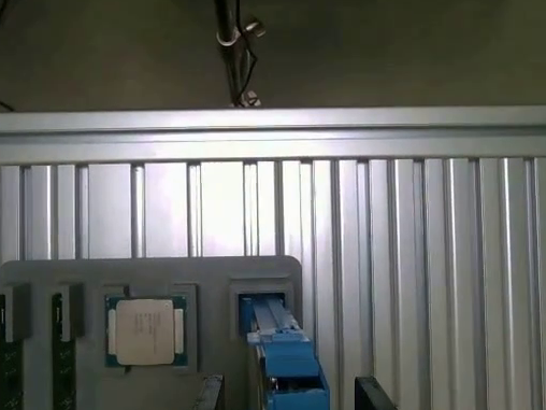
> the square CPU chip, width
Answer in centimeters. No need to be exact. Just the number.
5
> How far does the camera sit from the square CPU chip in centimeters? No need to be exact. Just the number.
27
